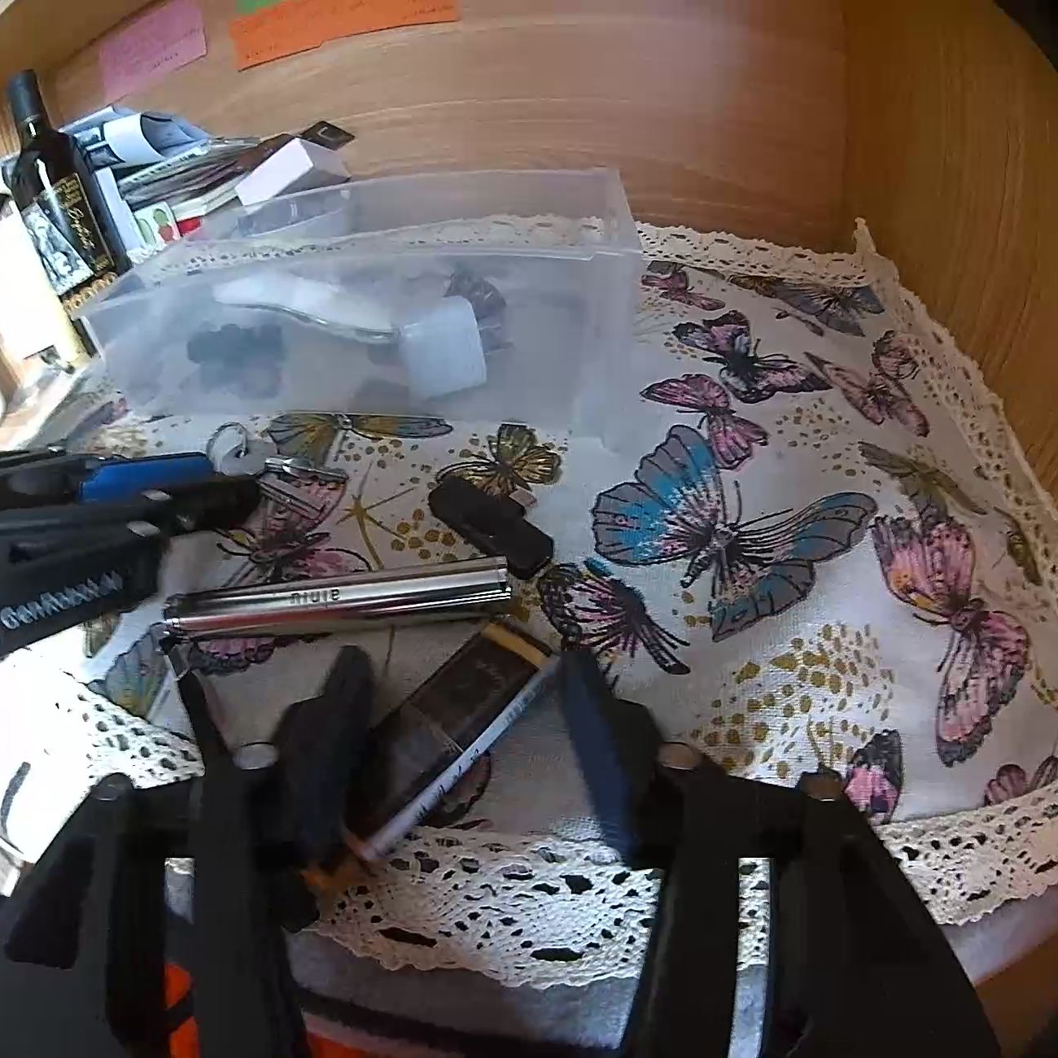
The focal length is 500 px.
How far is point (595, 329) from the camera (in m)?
0.145
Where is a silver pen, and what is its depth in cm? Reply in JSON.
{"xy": [451, 589], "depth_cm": 13.0}
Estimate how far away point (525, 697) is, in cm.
10.6
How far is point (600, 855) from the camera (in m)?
0.084
